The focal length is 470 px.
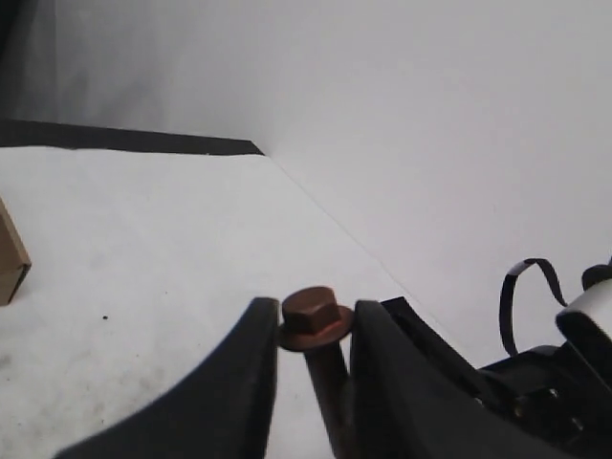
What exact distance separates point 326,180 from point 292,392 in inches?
16.53

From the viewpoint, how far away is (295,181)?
0.824 meters

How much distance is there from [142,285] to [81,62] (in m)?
0.840

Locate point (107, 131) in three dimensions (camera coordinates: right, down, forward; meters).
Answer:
(-0.257, -0.100, 0.614)

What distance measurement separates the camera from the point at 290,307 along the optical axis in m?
0.110

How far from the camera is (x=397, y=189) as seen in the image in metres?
0.721

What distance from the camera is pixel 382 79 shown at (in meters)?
0.703

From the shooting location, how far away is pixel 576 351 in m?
0.199

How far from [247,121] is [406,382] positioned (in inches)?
31.84

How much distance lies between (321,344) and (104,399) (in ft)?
0.926

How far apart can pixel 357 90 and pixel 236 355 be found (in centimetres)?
68.2

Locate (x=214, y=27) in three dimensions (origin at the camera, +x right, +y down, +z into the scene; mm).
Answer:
(-166, -329, 858)

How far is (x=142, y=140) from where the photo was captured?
2.116 feet

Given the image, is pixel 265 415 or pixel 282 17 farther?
pixel 282 17

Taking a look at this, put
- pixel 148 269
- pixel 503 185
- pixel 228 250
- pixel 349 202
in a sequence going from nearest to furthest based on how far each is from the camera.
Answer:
pixel 148 269 < pixel 228 250 < pixel 503 185 < pixel 349 202

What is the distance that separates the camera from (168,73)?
93.9 cm

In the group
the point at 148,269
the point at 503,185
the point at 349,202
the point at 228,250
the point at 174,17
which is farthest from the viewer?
the point at 174,17

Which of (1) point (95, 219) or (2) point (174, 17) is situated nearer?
(1) point (95, 219)

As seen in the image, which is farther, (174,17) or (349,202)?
(174,17)

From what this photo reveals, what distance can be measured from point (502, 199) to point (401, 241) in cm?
16.1

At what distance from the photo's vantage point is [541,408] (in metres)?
0.183

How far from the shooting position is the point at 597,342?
6.67 inches

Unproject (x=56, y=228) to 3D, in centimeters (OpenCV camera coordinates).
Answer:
(-22.6, 1.7, 43.0)
